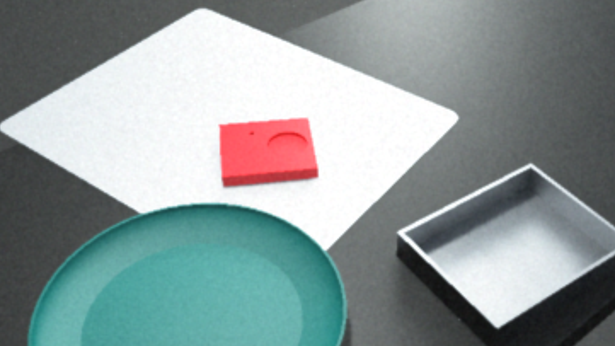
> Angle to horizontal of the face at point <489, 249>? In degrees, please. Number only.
0
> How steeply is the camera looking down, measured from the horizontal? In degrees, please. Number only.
41
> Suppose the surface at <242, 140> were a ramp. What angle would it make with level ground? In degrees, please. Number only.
0
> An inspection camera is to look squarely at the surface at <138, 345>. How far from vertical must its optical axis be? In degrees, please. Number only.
0
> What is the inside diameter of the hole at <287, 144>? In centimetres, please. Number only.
4
